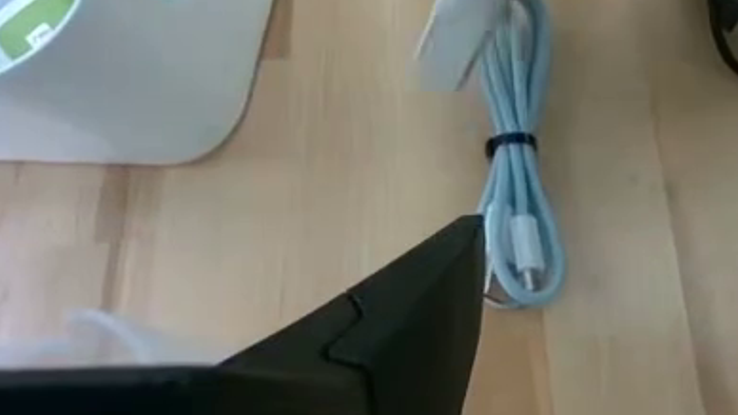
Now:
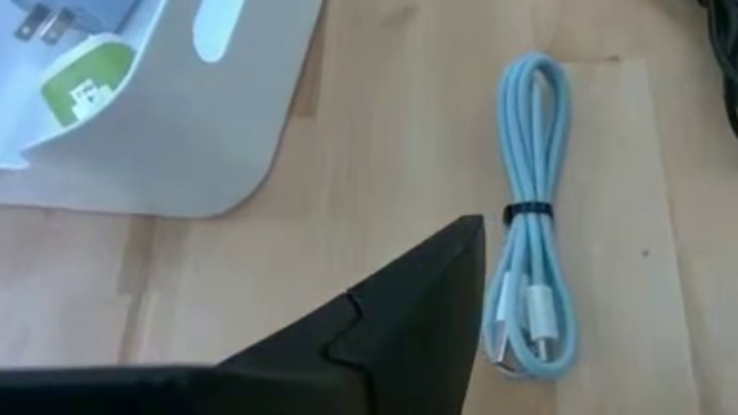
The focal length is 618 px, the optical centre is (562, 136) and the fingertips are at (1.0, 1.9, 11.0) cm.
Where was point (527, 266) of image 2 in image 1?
[510, 197]
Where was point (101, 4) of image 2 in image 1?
out of view
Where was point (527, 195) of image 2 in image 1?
[509, 126]
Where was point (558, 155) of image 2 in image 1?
[539, 84]
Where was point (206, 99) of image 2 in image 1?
[165, 38]
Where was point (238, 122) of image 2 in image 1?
[204, 63]
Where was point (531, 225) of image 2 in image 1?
[513, 156]
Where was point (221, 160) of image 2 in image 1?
[192, 103]
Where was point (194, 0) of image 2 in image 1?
out of view
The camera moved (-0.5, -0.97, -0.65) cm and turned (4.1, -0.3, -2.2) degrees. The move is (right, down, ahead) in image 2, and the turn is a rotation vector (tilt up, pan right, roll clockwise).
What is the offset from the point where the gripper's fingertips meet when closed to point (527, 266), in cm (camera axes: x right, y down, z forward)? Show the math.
Same point in image 1: (510, 197)
Lens distortion: small
Without the rotation = (510, 197) rotated by (-4.1, 0.3, 2.2) degrees = (510, 240)
Disparity in y = 240 - 266 = -26 px
Pixels from centre = 240 - 136 = 104 px
Depth = (focal length * move down - pixels from centre * move ahead) / disparity = (618 * (-0.97) - 104 * (-0.65)) / (-26) = (-599.46 - (-67.6)) / (-26) = -531.86 / (-26) = 20.5 cm
Right of the camera = (x - centre x) * depth / focal length = (527 - 562) * 20.5 / 618 = -1.2 cm
Down from the camera = (y - centre y) * depth / focal length = (266 - 136) * 20.5 / 618 = 4.3 cm
Offset = (right, down, depth) - fingertips = (-1.2, 4.3, 20.5) - (1.0, 1.9, 11.0) = (-2.2, 2.4, 9.5) cm
Between the fingers? no
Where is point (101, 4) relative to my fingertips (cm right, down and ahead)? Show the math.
Same point in image 1: out of view, so can't triangulate
Estimated depth ≈ 24.8 cm
Right of the camera ≈ -18.8 cm
Down from the camera ≈ -5.3 cm
Offset = (right, down, depth) - fingertips = (-18.8, -5.3, 24.8) - (1.0, 1.9, 11.0) = (-19.8, -7.2, 13.8) cm
Between the fingers? no
